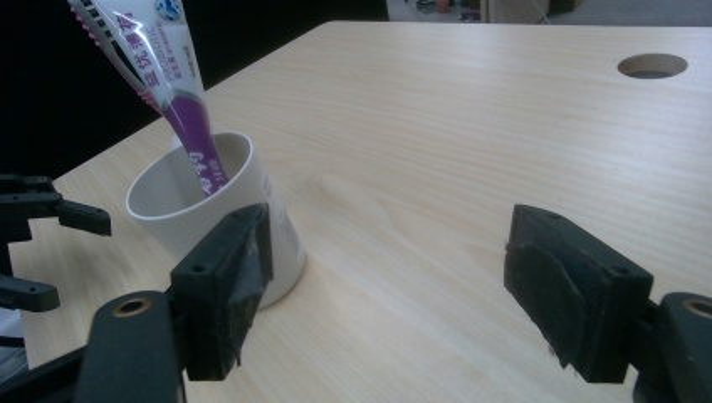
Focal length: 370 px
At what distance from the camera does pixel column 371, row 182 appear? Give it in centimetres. 31.3cm
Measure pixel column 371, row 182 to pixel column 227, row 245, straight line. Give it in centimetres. 24.2cm
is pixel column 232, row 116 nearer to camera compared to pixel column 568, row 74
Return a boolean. false
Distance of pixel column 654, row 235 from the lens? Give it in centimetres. 20.9cm
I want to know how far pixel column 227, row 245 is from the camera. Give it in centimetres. 7.6cm
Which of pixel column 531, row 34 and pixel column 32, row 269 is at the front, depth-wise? pixel column 32, row 269
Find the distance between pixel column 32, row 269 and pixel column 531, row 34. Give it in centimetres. 59.9cm
